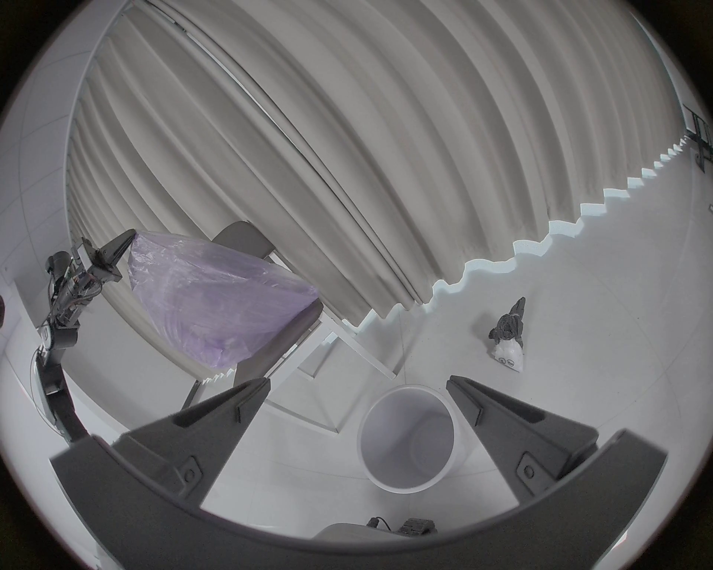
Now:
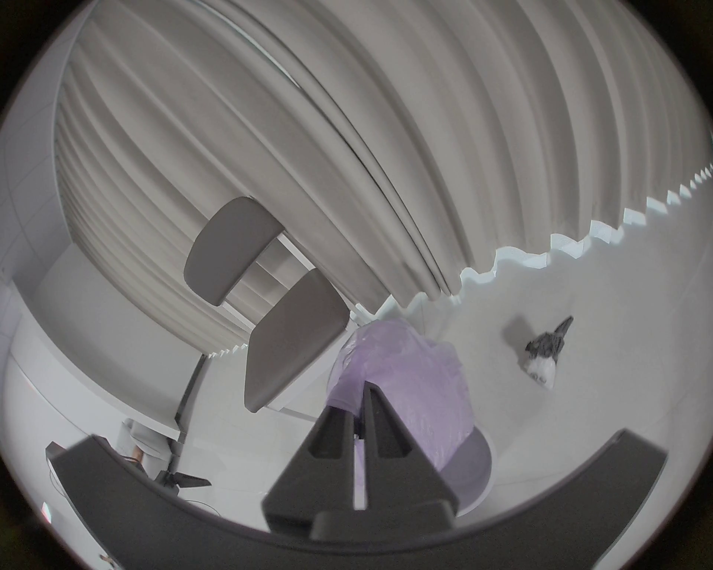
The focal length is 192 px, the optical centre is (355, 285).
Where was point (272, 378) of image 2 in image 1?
[257, 364]
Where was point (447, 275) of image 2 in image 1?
[415, 284]
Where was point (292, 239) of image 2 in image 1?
[281, 257]
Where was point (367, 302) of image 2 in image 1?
[350, 316]
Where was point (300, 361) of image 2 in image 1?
[281, 346]
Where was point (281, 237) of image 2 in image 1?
[272, 255]
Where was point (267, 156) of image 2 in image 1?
[261, 188]
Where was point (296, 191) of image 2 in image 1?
[285, 217]
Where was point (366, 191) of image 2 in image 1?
[338, 213]
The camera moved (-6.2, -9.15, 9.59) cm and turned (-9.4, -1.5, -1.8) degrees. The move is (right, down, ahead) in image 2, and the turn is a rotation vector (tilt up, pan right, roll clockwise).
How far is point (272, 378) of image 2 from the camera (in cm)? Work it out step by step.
In image 1: (257, 364)
Lens distortion: too large to triangulate
Depth ≈ 39.6 cm
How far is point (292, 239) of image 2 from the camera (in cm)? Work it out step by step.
In image 1: (281, 257)
Lens distortion: small
Without the rotation = (281, 257) rotated by (9.4, 1.5, 1.8) degrees = (285, 222)
Parallax in y = 222 − 239 = -17 px
Pixels from centre = 222 − 285 = -63 px
Depth = (focal length × move down − pixels from centre × move ahead) / parallax = (192 × (-9.15) − (-63) × 9.59) / (-17) = (-1756.8 − (-604.17)) / (-17) = -1152.63 / (-17) = 67.8 cm
